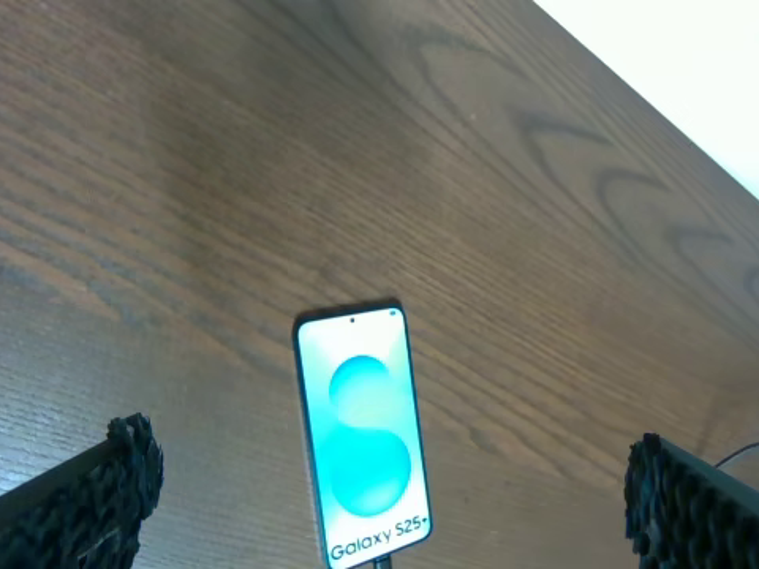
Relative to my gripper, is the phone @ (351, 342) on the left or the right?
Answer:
Left.
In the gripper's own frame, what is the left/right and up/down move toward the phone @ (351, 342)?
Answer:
2.6 centimetres to the left and 10.2 centimetres down.
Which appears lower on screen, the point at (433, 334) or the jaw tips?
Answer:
The jaw tips.
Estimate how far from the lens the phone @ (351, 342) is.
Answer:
32.3 centimetres.
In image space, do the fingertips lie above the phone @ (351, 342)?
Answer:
No.
